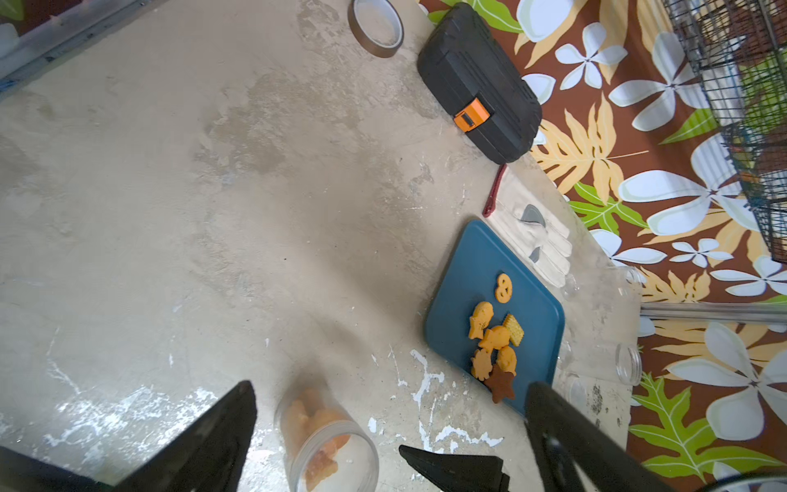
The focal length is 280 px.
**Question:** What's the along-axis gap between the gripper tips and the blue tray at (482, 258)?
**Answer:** 350 millimetres.

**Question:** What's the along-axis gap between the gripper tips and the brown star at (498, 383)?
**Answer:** 225 millimetres.

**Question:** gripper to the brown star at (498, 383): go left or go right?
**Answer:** Right.

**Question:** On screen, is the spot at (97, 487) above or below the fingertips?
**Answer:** Below.

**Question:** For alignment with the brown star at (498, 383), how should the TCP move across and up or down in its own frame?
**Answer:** Right 166 millimetres; down 285 millimetres.

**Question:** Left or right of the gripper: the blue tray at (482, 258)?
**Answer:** Right.

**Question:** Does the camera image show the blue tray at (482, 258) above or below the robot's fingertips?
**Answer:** Above.

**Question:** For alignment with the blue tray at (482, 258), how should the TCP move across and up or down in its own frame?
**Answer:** Right 157 millimetres; down 149 millimetres.

